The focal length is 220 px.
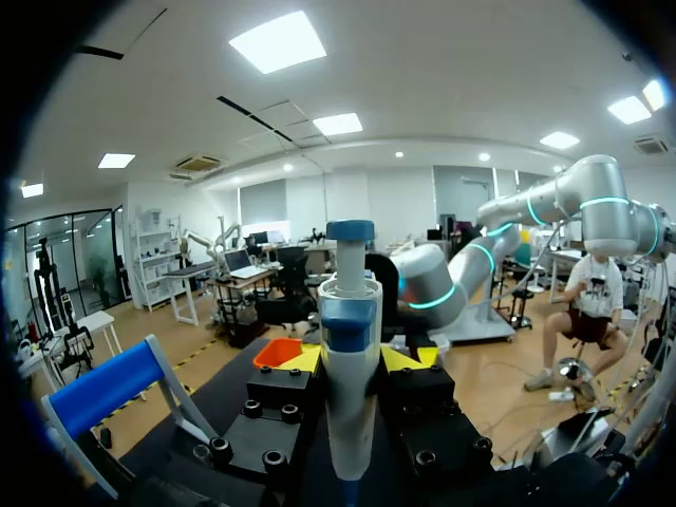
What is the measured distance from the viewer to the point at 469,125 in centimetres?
246.9

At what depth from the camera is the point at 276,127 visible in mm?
2572

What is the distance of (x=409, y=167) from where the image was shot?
4788 millimetres

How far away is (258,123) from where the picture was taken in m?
2.328

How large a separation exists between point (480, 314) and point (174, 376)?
2540 mm

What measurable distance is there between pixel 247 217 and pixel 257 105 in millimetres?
4413

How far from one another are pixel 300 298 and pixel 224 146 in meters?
2.811

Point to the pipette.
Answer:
(349, 358)

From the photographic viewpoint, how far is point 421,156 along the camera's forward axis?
4115mm

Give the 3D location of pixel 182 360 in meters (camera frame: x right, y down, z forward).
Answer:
(-1.726, 1.002, 1.691)

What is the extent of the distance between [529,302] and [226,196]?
7461 mm

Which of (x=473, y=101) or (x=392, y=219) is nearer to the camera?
(x=473, y=101)

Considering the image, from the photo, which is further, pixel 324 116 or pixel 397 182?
pixel 397 182

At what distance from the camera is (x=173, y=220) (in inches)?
148.94

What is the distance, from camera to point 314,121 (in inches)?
99.18

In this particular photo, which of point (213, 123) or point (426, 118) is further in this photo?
point (426, 118)

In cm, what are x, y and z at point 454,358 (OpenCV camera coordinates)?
(93.6, 83.4, 170.0)

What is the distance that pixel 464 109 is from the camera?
2.042 metres
